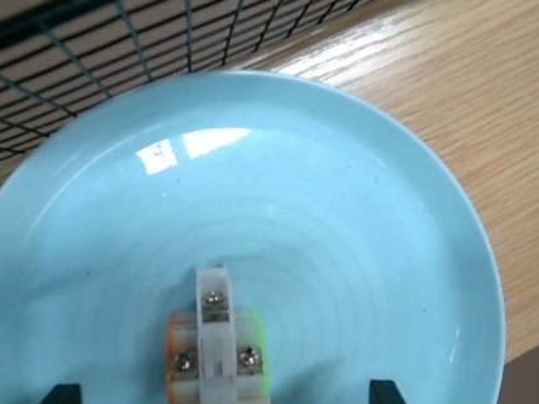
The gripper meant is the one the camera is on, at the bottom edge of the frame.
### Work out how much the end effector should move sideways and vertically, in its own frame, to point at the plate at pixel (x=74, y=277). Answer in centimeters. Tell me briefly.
You'd move 5.3 cm left and 3.7 cm up.

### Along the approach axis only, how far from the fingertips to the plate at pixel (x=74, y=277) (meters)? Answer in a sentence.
Ignoring sideways offset, the plate at pixel (x=74, y=277) is ahead of the fingertips along the gripper's pointing direction by 0.009 m.

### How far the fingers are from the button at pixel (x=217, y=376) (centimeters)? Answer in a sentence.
Measured from the fingertips, the button at pixel (x=217, y=376) is 2.4 cm away.

